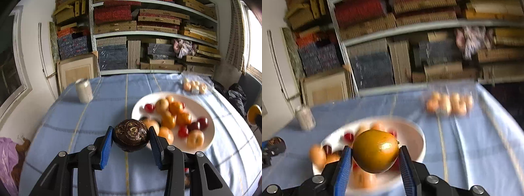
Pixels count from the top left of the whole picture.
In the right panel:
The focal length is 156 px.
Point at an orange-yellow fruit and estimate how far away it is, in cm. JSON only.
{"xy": [376, 150], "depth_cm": 11.4}
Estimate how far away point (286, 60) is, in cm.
147.3
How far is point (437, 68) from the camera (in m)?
1.23
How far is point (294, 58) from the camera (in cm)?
157.0
